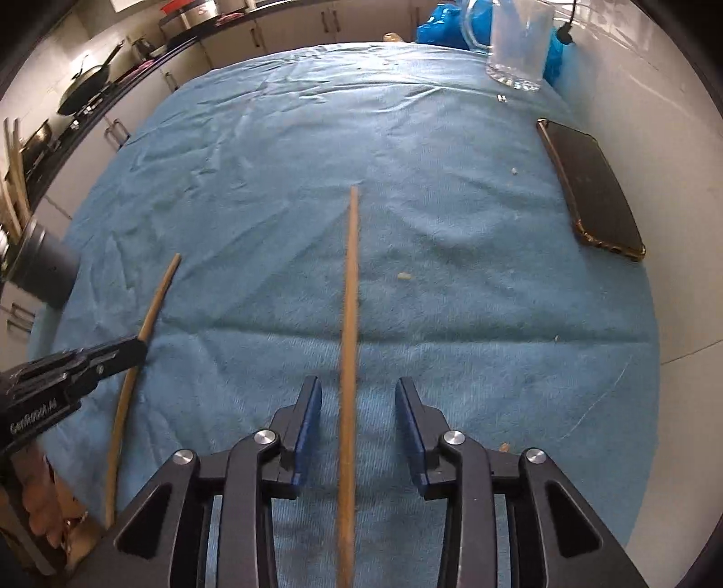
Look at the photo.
Which is farther out, pixel (462, 350) or pixel (288, 154)? pixel (288, 154)
Please determine how far apart pixel (288, 154) and pixel (435, 419) are. (in cm) approx. 21.5 centimeters
Say whether pixel (251, 327) sits closer to the lens than pixel (348, 155) does. (Y/N) Y
How distant is pixel (348, 155) from pixel (330, 351) (cm)? approx. 14.7 centimeters
